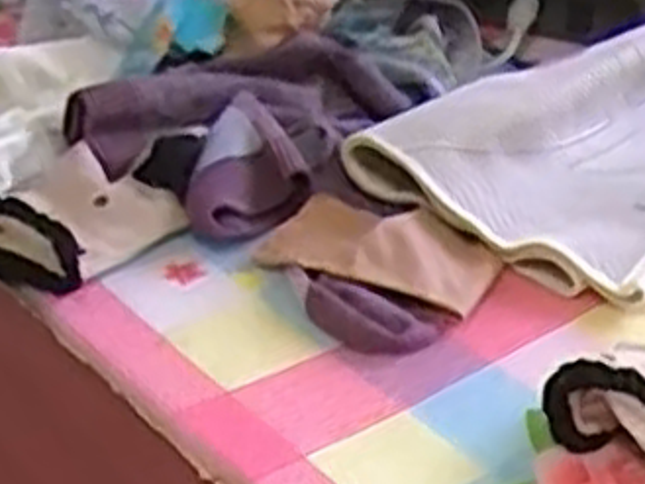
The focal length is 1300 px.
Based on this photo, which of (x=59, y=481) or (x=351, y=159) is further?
(x=351, y=159)

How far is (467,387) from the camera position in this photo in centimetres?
53.2

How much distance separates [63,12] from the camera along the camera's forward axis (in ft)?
2.388

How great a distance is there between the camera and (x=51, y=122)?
651mm

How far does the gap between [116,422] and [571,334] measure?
20.2cm

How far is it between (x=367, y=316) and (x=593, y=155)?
7.25 inches

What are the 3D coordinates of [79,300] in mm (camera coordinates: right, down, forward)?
(-103, 25, 570)

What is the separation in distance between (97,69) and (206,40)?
59mm

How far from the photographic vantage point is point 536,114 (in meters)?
0.644

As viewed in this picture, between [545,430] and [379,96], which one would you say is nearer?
[545,430]

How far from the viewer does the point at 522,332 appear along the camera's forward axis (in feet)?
1.850

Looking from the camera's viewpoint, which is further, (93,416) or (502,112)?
(502,112)

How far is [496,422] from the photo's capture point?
0.513 m

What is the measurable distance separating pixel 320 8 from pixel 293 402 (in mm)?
275

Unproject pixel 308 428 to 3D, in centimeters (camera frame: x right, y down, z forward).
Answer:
(-0.5, 7.2, 50.6)

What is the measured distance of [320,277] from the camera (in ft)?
1.885

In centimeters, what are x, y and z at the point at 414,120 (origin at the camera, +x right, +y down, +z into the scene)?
(4.5, -5.9, 63.7)

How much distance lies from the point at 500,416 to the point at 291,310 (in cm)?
10.6

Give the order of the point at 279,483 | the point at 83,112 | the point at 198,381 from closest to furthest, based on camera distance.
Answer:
the point at 279,483 < the point at 198,381 < the point at 83,112

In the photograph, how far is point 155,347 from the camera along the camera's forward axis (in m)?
0.546

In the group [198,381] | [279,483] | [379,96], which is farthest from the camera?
[379,96]

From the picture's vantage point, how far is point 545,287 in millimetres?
598

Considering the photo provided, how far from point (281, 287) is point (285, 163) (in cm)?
7.2
